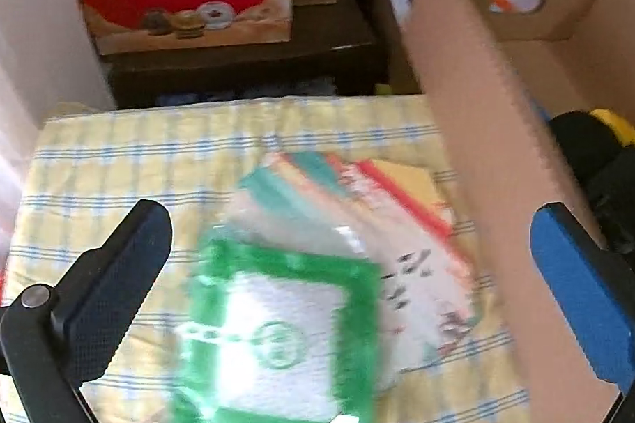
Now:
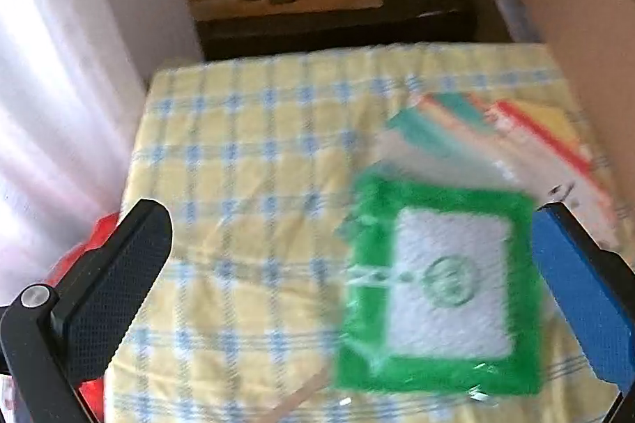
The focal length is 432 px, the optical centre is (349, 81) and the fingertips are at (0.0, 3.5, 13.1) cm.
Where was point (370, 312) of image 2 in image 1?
[203, 366]
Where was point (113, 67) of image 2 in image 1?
[8, 112]
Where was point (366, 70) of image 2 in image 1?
[228, 126]
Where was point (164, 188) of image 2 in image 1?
[43, 235]
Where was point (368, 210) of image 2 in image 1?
[207, 271]
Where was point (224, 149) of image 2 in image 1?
[95, 200]
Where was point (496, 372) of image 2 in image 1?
out of view
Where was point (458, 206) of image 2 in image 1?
[292, 273]
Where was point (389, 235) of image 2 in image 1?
[223, 297]
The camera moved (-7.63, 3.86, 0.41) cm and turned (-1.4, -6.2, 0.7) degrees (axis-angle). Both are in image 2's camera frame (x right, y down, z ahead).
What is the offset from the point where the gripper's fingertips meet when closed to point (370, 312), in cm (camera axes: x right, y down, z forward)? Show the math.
In image 1: (203, 366)
Lens distortion: too large to triangulate
Estimated depth ≈ 21.8 cm
Right of the camera ≈ 1.2 cm
Down from the camera ≈ 13.0 cm
Offset = (right, down, depth) - fingertips = (1.2, 13.0, 21.8) - (0.0, 3.5, 13.1) = (1.2, 9.5, 8.7) cm
Is that point where the fingertips would close? no
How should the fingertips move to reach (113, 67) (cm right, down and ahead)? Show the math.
In image 1: (8, 112)
Lens distortion: too large to triangulate
Estimated depth ≈ 31.1 cm
Right of the camera ≈ -19.1 cm
Down from the camera ≈ -1.2 cm
Offset = (right, down, depth) - fingertips = (-19.1, -1.2, 31.1) - (0.0, 3.5, 13.1) = (-19.1, -4.7, 18.0) cm
Is that point where the fingertips would close? no
